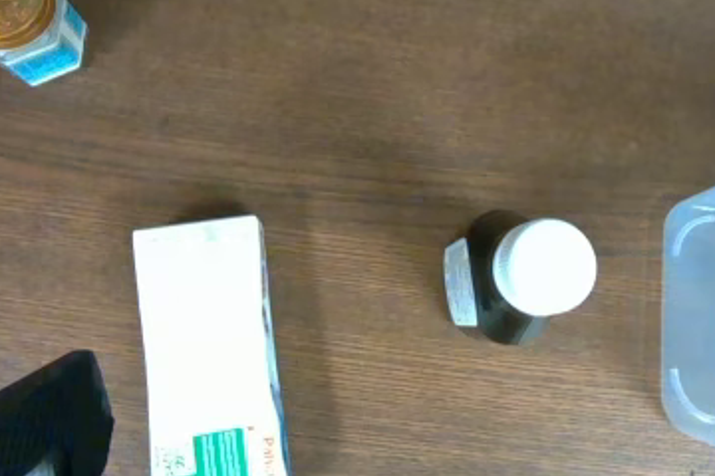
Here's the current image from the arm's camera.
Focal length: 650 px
### If I poke the small gold-capped jar @ (16, 18) on its right side, will it slide toward the centre of the photo?
no

### If a loop walks image rows from top to bottom, which of the white cap @ (523, 280) or the small gold-capped jar @ (16, 18) does it hit first?
the small gold-capped jar

### If every pixel's x is replaced by image width minus x, does the small gold-capped jar @ (16, 18) then sit to the left or right of the white cap @ (523, 280)?
right

### With y measured upward from the image's bottom edge, which of the small gold-capped jar @ (16, 18) or the white cap @ (523, 280) comes first when sorting by y descending?
the small gold-capped jar

